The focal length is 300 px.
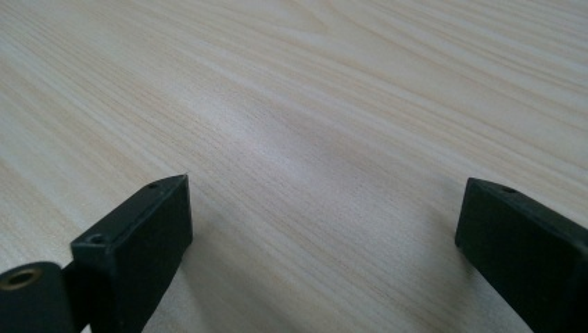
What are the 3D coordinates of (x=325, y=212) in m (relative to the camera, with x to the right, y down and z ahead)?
(0.011, 0.016, 0.104)

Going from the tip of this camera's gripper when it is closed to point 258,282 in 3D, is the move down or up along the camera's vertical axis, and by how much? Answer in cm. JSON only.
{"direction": "down", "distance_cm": 3.0}

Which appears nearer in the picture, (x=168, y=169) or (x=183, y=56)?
(x=168, y=169)

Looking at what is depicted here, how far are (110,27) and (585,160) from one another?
21.7 cm

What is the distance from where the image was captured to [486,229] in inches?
2.98

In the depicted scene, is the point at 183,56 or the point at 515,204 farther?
the point at 183,56

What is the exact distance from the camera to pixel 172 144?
11.7 centimetres

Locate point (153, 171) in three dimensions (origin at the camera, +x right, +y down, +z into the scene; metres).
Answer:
(-0.052, 0.002, 0.112)

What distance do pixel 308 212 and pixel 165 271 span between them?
0.162 ft

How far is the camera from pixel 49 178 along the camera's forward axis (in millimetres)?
110

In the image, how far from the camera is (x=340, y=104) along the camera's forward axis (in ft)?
0.416

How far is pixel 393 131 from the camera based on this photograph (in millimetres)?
121

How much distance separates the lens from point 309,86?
131 millimetres

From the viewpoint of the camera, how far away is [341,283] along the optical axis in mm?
94

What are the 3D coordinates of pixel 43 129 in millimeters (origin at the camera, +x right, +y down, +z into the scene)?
(-100, -15, 120)

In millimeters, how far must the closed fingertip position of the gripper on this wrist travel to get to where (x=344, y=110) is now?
35

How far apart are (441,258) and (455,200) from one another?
22 millimetres

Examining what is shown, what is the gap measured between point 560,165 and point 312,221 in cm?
9.7

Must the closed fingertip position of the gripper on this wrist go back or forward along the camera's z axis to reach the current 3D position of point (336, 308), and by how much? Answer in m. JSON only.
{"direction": "back", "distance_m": 0.022}

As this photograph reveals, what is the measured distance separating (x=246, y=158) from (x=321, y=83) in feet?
0.158

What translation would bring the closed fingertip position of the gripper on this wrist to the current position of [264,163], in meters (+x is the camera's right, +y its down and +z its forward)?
(-0.020, -0.008, 0.001)

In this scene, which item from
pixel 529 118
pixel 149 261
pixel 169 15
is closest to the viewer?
pixel 149 261

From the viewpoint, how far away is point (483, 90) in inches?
5.15

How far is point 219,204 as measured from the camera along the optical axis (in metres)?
0.106

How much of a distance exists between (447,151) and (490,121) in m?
0.026

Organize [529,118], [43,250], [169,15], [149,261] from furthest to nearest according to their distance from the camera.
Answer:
[169,15] → [529,118] → [43,250] → [149,261]

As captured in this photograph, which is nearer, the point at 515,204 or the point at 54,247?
the point at 515,204
